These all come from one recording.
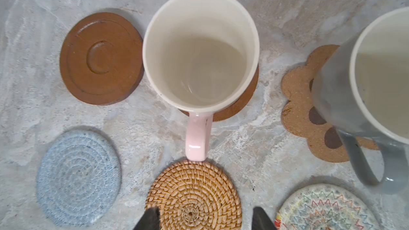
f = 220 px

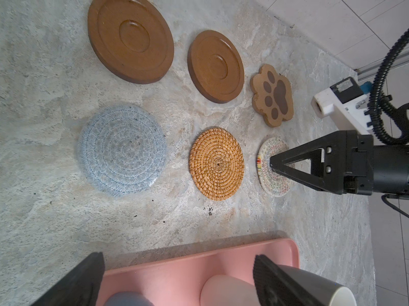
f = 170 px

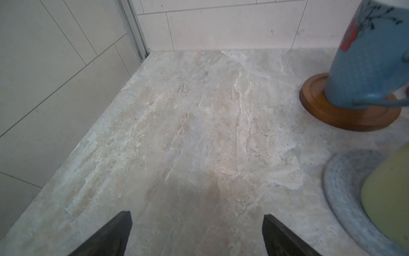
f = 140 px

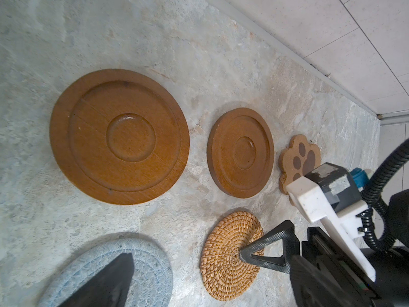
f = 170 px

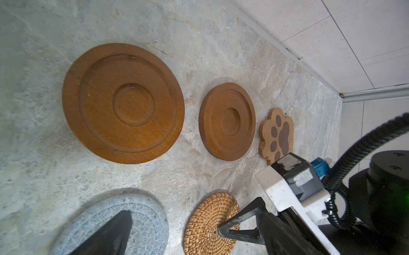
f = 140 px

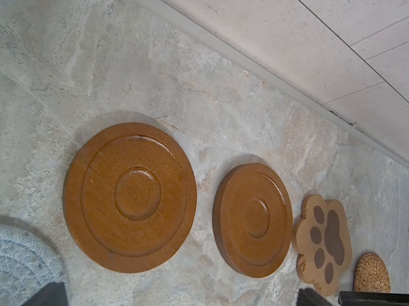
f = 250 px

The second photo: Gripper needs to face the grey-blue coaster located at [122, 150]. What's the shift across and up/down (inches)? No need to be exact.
left by 3 / up by 0

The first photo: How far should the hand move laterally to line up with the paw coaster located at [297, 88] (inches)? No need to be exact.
right by 4

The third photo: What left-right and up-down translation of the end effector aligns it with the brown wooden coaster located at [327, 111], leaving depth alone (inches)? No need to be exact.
right by 7 / up by 1

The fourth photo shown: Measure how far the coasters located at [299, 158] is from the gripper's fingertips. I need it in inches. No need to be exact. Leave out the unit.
10

